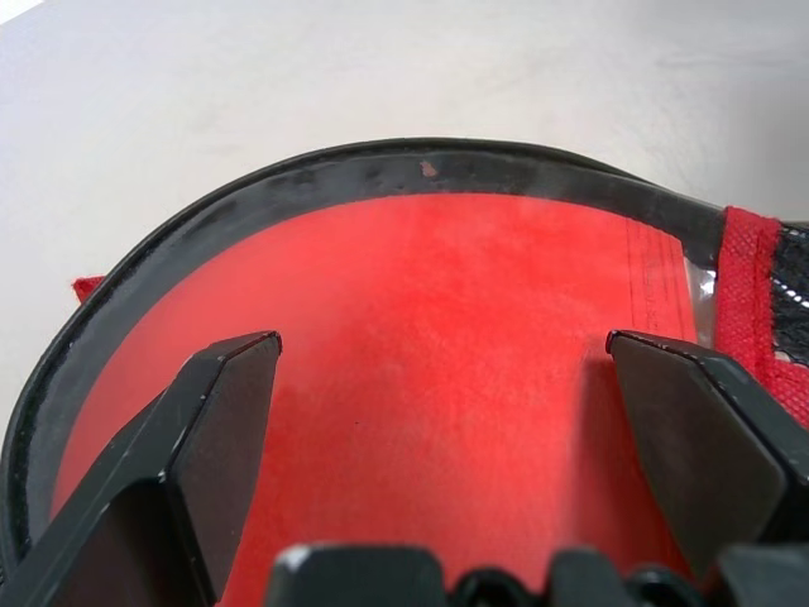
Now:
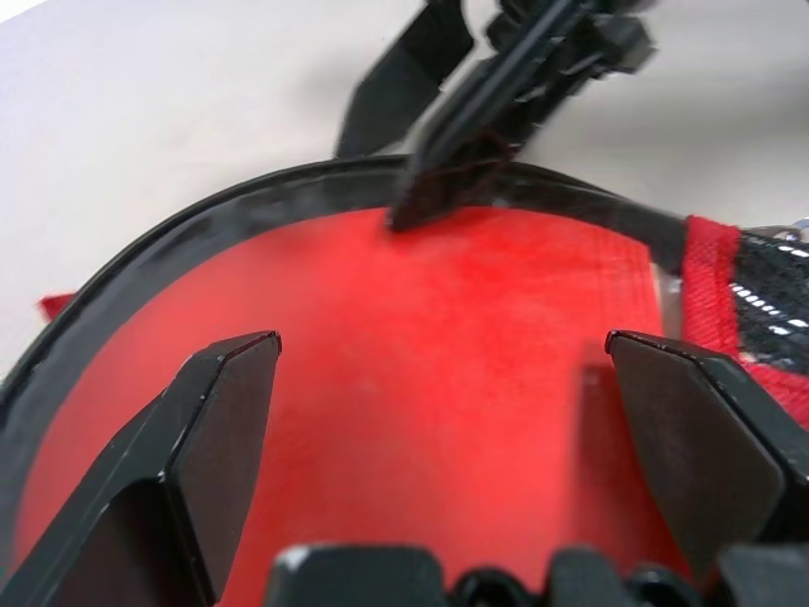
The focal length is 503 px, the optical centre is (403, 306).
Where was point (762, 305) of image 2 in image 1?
[801, 301]
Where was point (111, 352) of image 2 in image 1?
[142, 328]
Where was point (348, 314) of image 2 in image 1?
[378, 296]
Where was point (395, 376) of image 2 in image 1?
[426, 359]
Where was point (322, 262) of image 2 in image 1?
[352, 243]
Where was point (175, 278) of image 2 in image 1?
[203, 256]
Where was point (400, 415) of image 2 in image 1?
[432, 398]
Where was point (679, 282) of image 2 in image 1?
[714, 276]
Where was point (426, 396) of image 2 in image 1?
[458, 380]
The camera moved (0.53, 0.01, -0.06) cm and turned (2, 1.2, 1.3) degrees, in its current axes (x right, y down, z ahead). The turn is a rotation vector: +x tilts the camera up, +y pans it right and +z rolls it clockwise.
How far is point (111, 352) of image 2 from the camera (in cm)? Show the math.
Same point in image 1: (142, 328)
Lens distortion: small
Corrected for the turn = (142, 328) rotated by (-2, -1.2, -1.3) degrees = (129, 352)
Disparity in x = 129 - 111 = 18 px
Pixels from centre = 129 - 403 = -274 px
Depth = (focal length * move right - pixels from centre * move ahead) / disparity = (503 * 0.53 - (-274) * (-0.06)) / 18 = (266.59 - 16.44) / 18 = 250.15 / 18 = 13.9 cm
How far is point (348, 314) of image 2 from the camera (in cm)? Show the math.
Same point in image 1: (378, 296)
Lens distortion: small
Corrected for the turn = (378, 296) rotated by (-2, -1.2, -1.3) degrees = (367, 314)
Disparity in x = 367 - 348 = 19 px
Pixels from centre = 367 - 403 = -36 px
Depth = (focal length * move right - pixels from centre * move ahead) / disparity = (503 * 0.53 - (-36) * (-0.06)) / 19 = (266.59 - 2.16) / 19 = 264.43 / 19 = 13.9 cm
